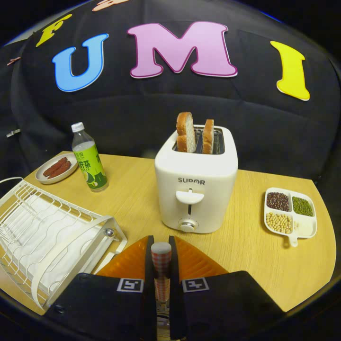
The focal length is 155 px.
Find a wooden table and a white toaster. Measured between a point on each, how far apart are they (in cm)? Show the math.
Wooden table: pixel (258, 265), depth ~ 19.2 cm
White toaster: pixel (195, 184), depth ~ 20.0 cm
Gap in the image plane ~ 21.3 cm
Depth gap = 20.0 - 19.2 = 0.8 cm
Straight-line distance = sqrt(gap in the image plane**2 + depth gap**2) = sqrt(21.3**2 + 0.8**2) = 21.3 cm
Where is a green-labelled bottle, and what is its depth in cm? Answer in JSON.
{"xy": [89, 159], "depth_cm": 34.3}
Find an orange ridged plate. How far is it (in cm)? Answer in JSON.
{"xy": [124, 265], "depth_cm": 8.6}
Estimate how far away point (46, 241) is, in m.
0.255
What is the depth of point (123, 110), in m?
0.507
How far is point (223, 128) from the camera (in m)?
0.321
